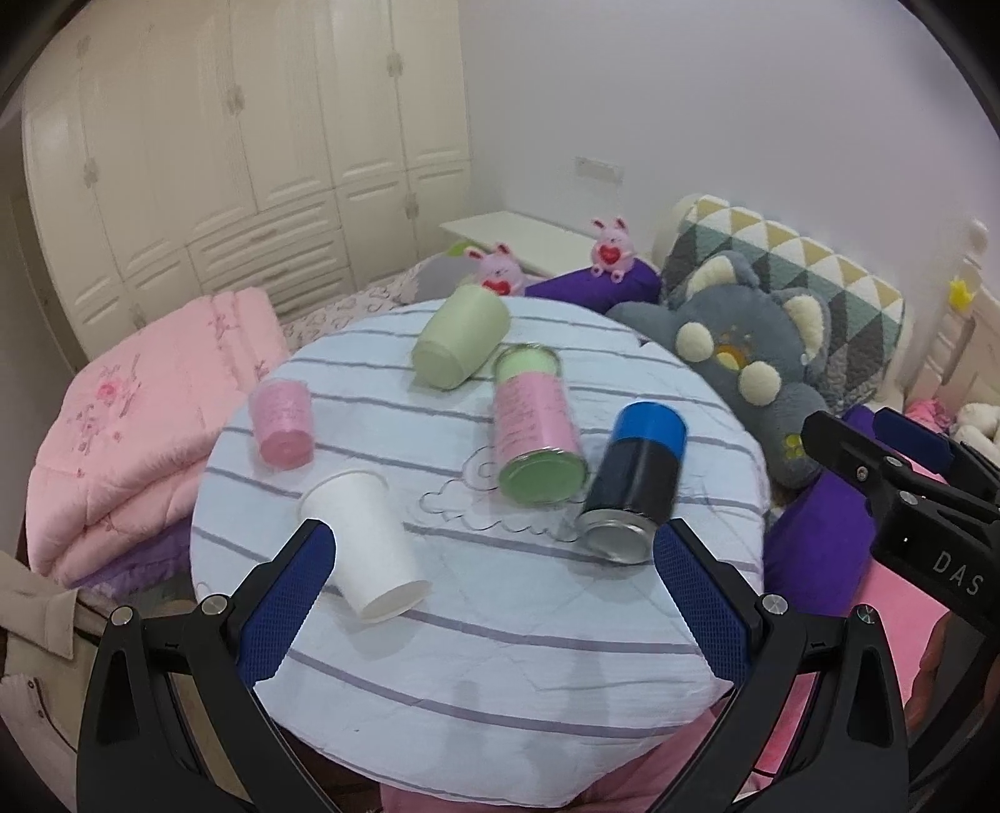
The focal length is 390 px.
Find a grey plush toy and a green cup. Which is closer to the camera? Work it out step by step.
Grey plush toy: at (758, 345), depth ≈ 65.5 cm
Green cup: at (470, 323), depth ≈ 38.5 cm
Depths: 38.5 < 65.5
Closer to the camera: green cup
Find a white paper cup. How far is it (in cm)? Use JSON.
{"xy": [376, 574], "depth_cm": 20.0}
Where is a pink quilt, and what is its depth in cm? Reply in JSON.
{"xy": [161, 444], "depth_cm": 58.7}
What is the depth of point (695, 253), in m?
0.845
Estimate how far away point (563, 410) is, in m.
0.284
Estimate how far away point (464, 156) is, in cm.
180.8
